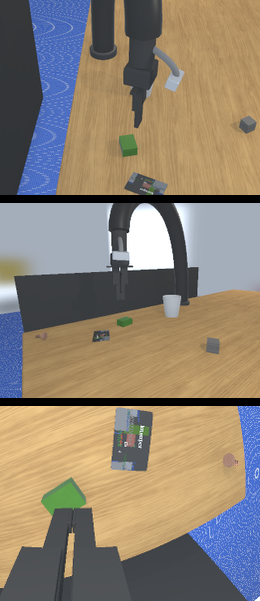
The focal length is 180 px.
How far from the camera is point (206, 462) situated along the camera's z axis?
288 millimetres

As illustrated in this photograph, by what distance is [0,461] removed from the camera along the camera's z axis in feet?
0.65

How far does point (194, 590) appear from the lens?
569mm

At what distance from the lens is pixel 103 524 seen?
0.28 metres

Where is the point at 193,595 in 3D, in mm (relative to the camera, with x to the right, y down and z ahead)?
(230, 321, 554)

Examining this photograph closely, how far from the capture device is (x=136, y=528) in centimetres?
30.2

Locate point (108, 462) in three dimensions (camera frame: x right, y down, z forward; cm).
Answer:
(-2.8, -5.7, 24.2)

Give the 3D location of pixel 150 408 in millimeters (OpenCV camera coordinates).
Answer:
(32, -129, 226)

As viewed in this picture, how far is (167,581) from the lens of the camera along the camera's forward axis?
641 mm

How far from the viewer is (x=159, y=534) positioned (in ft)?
1.06

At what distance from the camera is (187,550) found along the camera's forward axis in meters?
0.74

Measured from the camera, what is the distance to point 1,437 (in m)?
0.19
